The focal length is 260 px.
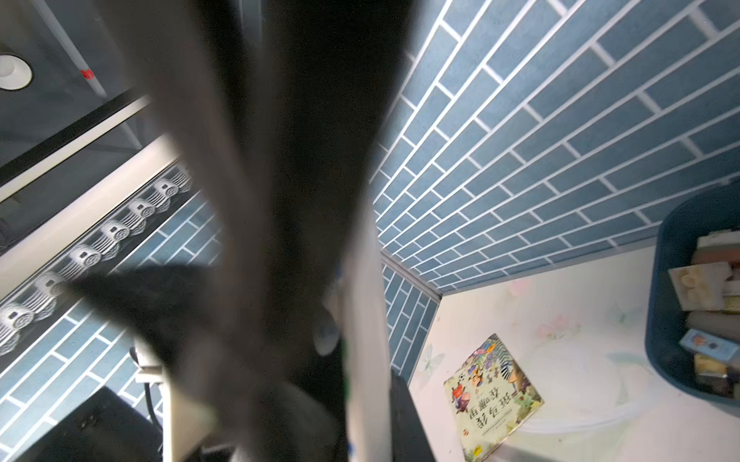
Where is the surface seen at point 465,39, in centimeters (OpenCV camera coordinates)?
(12.4, -25.3, 35.1)

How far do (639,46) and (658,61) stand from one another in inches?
1.06

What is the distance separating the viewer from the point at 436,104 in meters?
0.439

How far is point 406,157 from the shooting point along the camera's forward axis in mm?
559

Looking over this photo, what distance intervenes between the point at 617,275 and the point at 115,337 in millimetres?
998

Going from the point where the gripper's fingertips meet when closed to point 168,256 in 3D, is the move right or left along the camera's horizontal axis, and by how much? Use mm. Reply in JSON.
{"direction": "left", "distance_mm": 527}

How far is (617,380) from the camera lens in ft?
1.163

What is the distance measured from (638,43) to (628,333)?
0.350 metres

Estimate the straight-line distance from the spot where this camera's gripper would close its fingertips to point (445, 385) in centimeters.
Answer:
63.3

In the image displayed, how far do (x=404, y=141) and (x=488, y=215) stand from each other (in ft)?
0.778

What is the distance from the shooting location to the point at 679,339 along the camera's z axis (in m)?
0.298

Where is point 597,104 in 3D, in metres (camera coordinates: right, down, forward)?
(0.292, -0.164, 0.337)

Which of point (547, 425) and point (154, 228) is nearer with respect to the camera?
point (547, 425)

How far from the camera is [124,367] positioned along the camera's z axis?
56.0 cm

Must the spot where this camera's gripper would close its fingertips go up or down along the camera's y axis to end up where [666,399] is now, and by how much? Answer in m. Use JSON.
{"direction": "down", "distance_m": 0.126}

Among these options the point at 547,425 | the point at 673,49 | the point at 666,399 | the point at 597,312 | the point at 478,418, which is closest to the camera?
the point at 673,49

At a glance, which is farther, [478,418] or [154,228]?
[154,228]

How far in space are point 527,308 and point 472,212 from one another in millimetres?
226

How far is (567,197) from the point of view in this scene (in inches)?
17.85

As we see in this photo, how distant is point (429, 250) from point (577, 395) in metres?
0.463

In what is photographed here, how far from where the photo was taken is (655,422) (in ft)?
0.989

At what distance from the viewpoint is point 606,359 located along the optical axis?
38.0cm

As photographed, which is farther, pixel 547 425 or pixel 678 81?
pixel 547 425

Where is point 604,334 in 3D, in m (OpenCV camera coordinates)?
(0.358, 0.137, 0.401)

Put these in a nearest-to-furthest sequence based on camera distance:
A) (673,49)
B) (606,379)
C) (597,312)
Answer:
1. (673,49)
2. (606,379)
3. (597,312)

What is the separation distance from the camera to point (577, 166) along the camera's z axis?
0.406 m

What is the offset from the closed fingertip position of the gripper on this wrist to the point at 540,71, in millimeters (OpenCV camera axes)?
(218, -257, 245)
